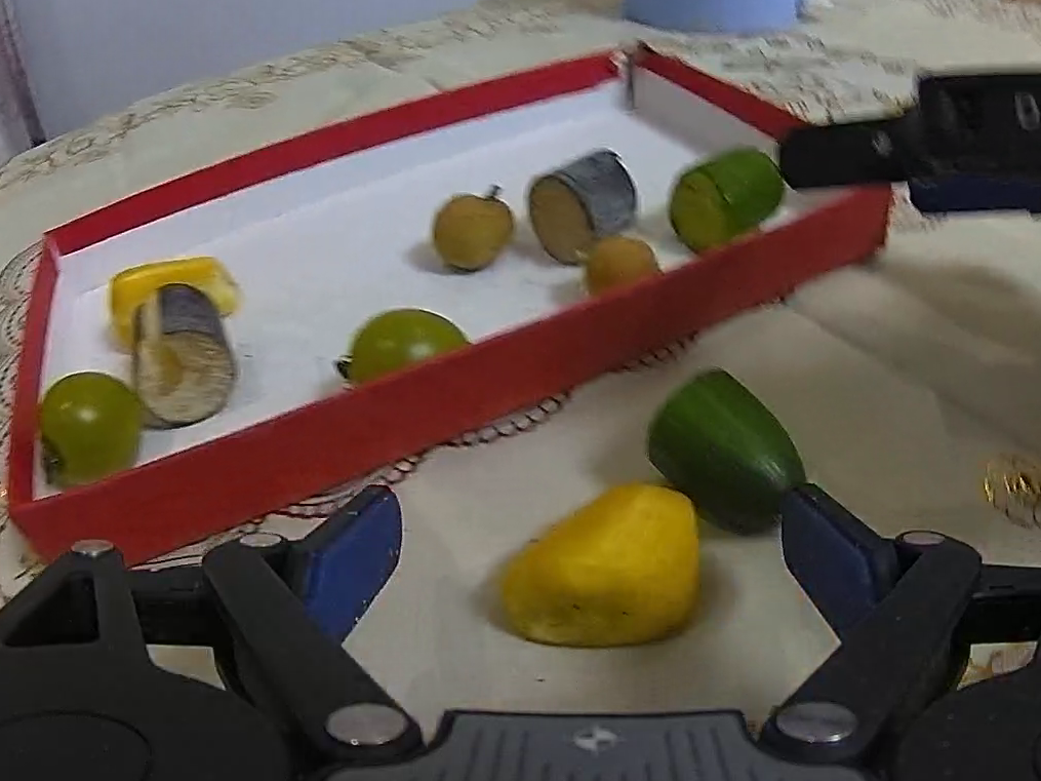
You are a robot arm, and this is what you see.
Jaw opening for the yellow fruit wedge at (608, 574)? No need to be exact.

About 4 centimeters, judging by the image.

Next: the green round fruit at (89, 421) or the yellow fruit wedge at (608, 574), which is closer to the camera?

I'd say the yellow fruit wedge.

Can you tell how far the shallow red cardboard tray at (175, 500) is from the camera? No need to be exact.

Depth: 17 centimeters.

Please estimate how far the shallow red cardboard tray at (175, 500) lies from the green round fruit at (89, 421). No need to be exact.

Best guess: 4 centimeters.

